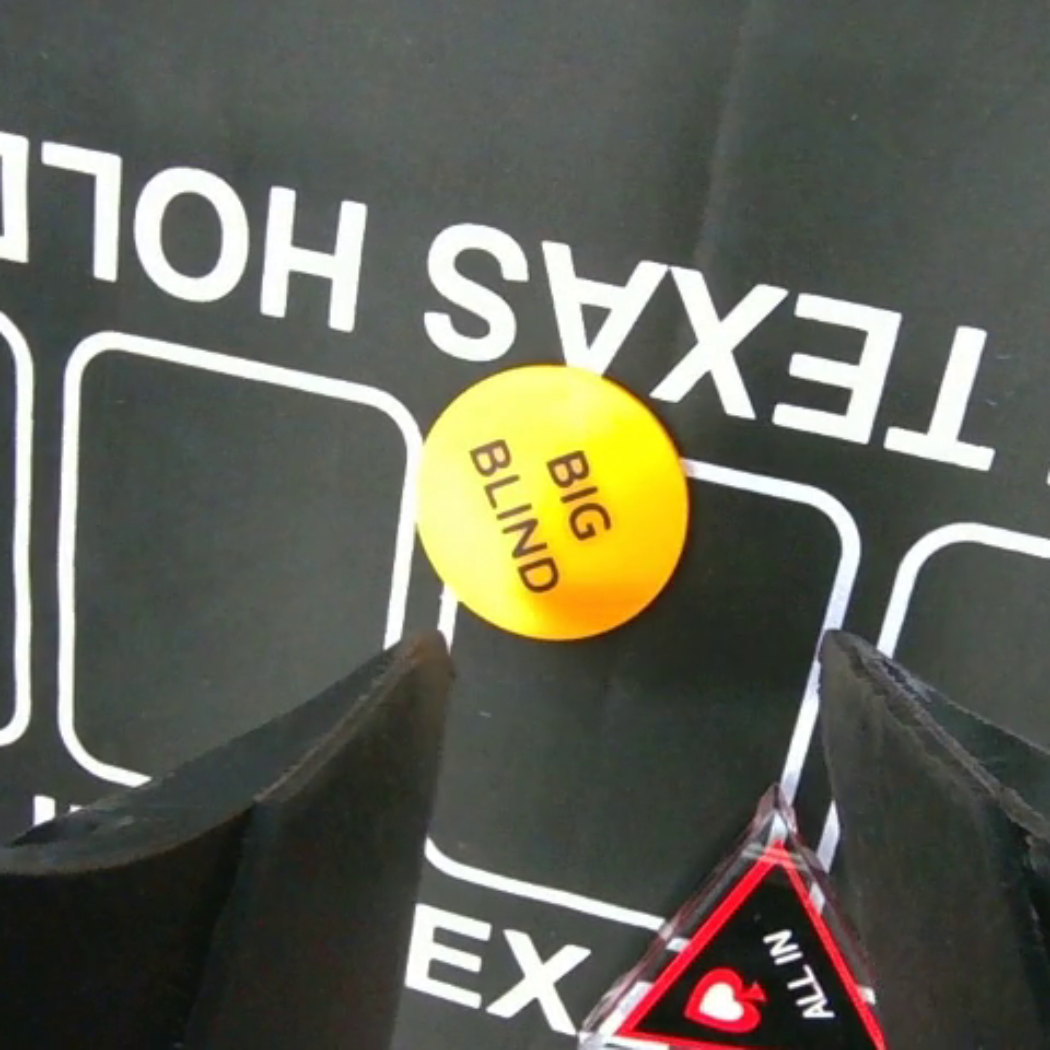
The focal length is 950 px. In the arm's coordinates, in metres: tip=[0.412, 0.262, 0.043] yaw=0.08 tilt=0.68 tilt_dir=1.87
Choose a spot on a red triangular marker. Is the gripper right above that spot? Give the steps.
Red triangular marker: pixel (747, 978)
Going straight down, the gripper lands at: (652, 660)
Error right in the image: about 0.018 m
Error up in the image: about -0.062 m
Image right, in the arm's axes = (cos(yaw), sin(yaw)) = (cos(0.08), sin(0.08)) = (0.997, 0.080)
Image up, in the arm's axes = (-sin(yaw), cos(yaw)) = (-0.080, 0.997)
Move = error right * image right + error up * image up = 0.018 * (0.997, 0.080) + (-0.062) * (-0.080, 0.997) = (0.023, -0.060) m
New position = tip + move = (0.412, 0.262) + (0.023, -0.060) = (0.435, 0.202) m
Distance to move = sqrt(0.023^2 + (-0.060)^2) = 0.064 m
Lined up (within 0.02 m)? 0.064 >= 0.02, so no
